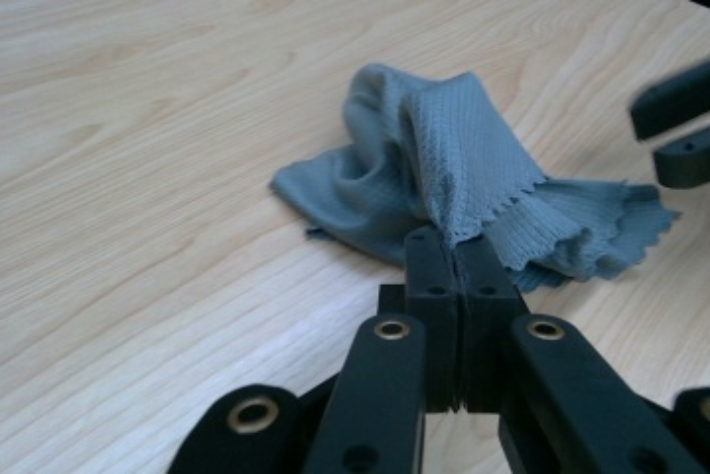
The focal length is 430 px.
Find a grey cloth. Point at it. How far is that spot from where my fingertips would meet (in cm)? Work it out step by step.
Where the fingertips would meet: at (437, 265), depth: about 11.4 cm
Grey cloth: at (436, 166), depth: about 13.0 cm
Ahead = object depth - fingertip depth = 13.0 - 11.4 = 1.6 cm
Right of the fingertips: about 0.1 cm
Down from the fingertips: about -2.9 cm
Distance = sqrt(ahead^2 + right^2 + down^2) = sqrt(1.6^2 + 0.1^2 + (-2.9)^2) = 3.3 cm
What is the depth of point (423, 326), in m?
0.07
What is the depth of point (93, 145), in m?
0.20
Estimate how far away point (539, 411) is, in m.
0.06
